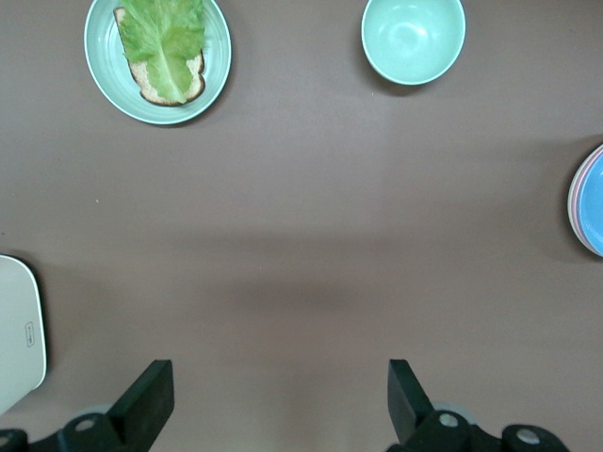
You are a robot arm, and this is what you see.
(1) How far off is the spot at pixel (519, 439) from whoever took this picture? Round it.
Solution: 0.09 m
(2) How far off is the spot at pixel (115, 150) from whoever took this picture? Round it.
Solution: 0.54 m
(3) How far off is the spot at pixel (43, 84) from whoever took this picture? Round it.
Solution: 0.53 m
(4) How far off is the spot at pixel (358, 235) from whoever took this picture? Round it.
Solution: 0.57 m
